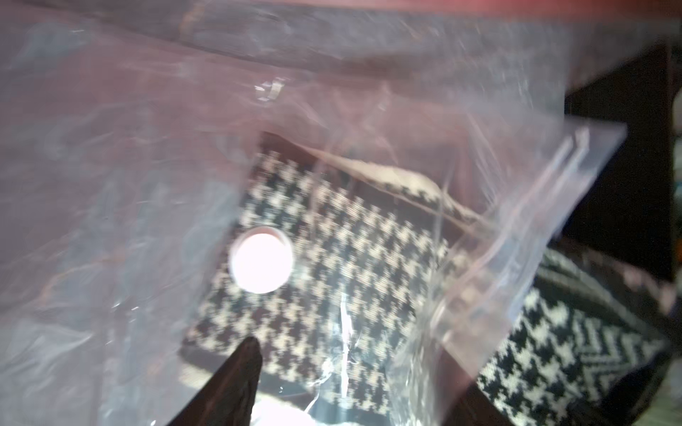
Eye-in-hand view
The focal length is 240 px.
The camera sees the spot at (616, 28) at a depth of 13 in.
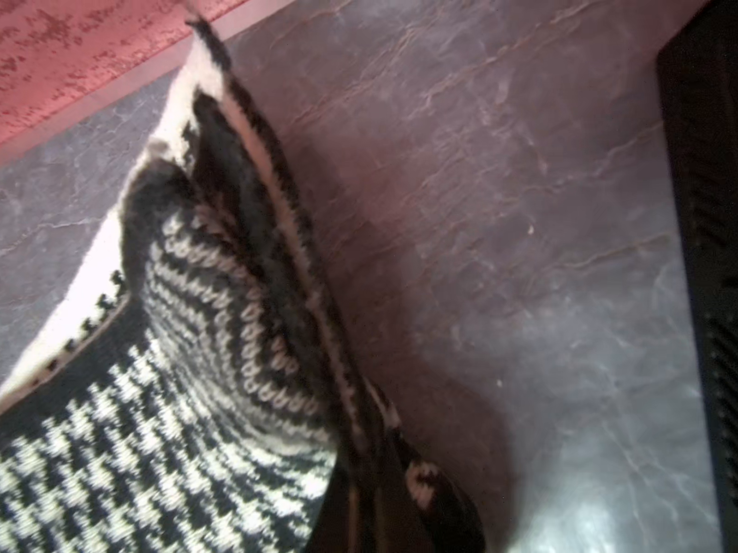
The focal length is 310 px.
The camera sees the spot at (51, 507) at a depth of 6 in.
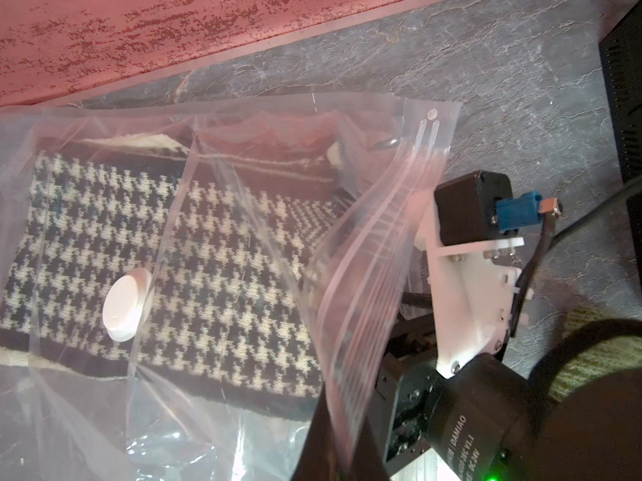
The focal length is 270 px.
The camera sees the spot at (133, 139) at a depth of 11 in.
